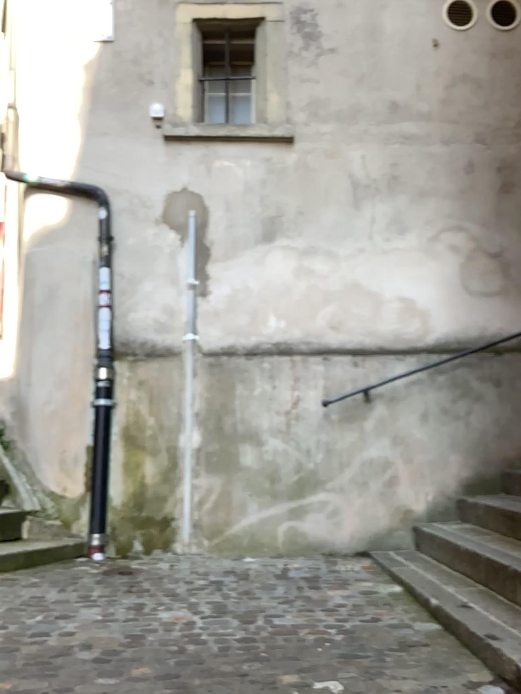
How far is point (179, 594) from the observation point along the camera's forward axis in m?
3.48

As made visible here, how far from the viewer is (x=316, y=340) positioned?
494 cm

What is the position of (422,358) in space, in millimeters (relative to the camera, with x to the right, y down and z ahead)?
(1088, 75, 4902)

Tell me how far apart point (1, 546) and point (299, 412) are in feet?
6.42

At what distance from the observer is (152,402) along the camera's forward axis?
4852 millimetres

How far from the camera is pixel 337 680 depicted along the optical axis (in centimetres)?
236

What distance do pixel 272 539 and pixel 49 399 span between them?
5.67 feet

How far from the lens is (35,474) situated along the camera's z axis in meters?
4.80

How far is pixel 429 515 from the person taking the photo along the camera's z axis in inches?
180

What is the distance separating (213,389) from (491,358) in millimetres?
1874

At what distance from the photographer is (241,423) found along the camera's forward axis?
481 cm

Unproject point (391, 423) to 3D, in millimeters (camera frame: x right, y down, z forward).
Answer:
(864, 501, 4799)

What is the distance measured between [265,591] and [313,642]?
0.80 m

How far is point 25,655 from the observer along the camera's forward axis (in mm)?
2664

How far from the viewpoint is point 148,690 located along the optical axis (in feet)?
7.55

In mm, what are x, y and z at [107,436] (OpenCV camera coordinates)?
(-991, 585, 4805)

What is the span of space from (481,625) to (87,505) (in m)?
2.73
